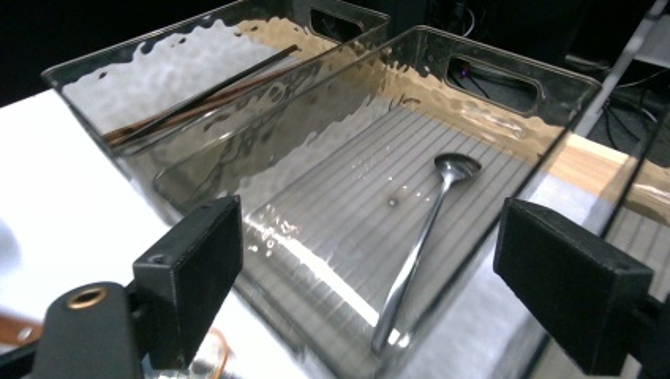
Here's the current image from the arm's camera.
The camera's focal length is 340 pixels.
Relative to the camera, the spoon located at (424, 243) sits at a depth of 9.4 in.
Seen from the camera, point (653, 166) lies at a depth of 9.6 in.
Between point (63, 22) and point (624, 180), the more distant from the lens is point (63, 22).
